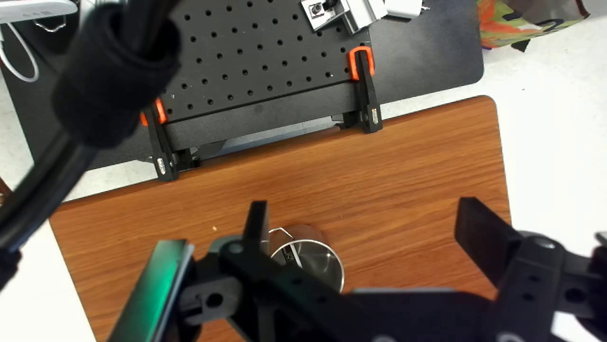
(1) Could you tell me how far apart the marker seen at (288, 253) and the cup seen at (303, 232) really are?
Solution: 1.3 inches
(2) Please estimate how far the point at (433, 197) lies from the desk seen at (389, 175).
Solution: 2.8 inches
(3) What depth would a depth sensor at the camera report for the cup seen at (303, 232)?
Solution: 16.8 inches
(4) Say the depth of the point at (441, 200).
Solution: 19.0 inches
(5) How far is the marker seen at (288, 253) from me, looking through this camera?
Solution: 16.2 inches
(6) i need the depth for the desk seen at (389, 175)
Solution: 18.4 inches
